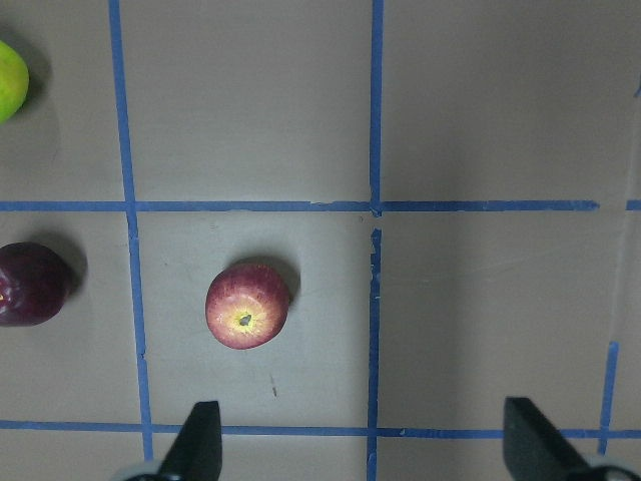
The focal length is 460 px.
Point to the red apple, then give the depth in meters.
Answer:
(247, 306), 0.400 meters

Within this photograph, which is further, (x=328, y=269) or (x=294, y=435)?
(x=294, y=435)

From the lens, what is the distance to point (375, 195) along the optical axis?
0.441m

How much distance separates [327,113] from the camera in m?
0.428

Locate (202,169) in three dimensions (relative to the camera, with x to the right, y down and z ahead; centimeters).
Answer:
(-11.4, -6.9, 44.1)

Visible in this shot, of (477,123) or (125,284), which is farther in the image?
(125,284)

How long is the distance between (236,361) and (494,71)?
0.372 meters

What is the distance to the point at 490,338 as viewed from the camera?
1.522ft

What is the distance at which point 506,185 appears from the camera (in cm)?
43.5

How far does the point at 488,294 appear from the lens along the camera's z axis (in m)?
0.456

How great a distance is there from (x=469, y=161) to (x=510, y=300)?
14.2cm

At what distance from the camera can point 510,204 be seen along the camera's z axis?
438 millimetres

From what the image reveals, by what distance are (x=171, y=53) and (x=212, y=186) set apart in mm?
125

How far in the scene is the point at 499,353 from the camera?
467 mm

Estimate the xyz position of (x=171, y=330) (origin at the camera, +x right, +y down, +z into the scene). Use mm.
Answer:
(-154, 90, 474)

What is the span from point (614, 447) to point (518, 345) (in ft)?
0.512

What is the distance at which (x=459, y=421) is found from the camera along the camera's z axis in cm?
48.2
